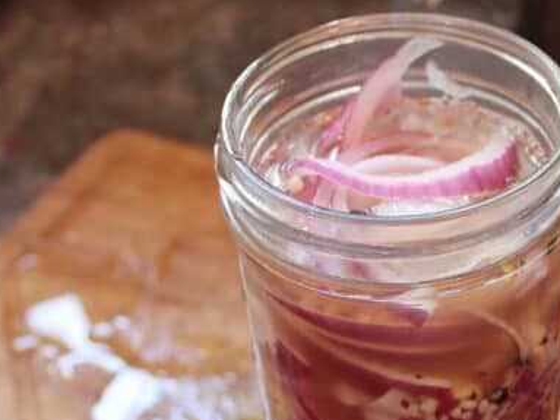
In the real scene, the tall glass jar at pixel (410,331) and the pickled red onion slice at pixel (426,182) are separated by 3.7 cm, point to point.
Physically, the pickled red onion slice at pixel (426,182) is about 5.6 cm in length.
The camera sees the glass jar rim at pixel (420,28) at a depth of 44.2 cm.
